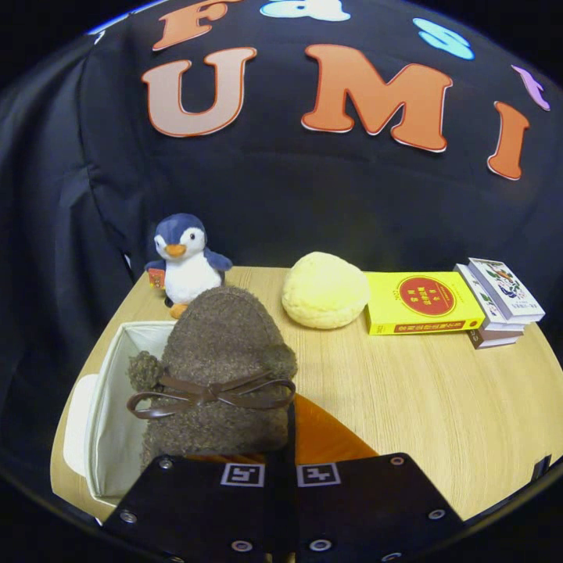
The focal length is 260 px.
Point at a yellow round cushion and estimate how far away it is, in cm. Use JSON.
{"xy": [324, 289], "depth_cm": 43.3}
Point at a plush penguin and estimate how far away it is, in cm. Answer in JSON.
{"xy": [185, 262], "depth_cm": 46.6}
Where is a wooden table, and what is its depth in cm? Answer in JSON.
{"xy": [447, 407], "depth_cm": 33.5}
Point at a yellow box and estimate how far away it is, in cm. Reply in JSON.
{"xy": [422, 301], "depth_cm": 48.7}
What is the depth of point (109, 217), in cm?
70.3
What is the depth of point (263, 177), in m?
0.599
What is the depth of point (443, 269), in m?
0.703
